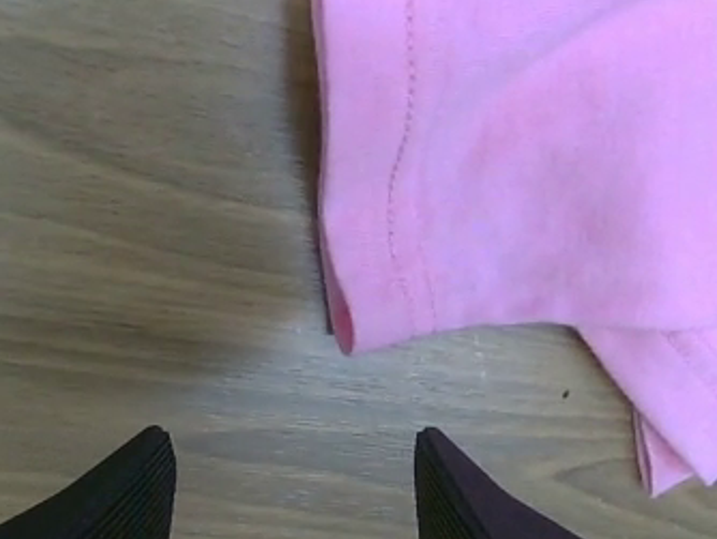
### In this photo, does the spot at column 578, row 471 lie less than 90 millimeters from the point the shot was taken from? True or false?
False

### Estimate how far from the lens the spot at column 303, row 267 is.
About 179 millimeters

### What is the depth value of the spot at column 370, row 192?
About 170 millimeters

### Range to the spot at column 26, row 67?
About 151 millimeters

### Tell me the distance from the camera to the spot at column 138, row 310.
About 170 millimeters

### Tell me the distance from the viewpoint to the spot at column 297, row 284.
About 179 millimeters

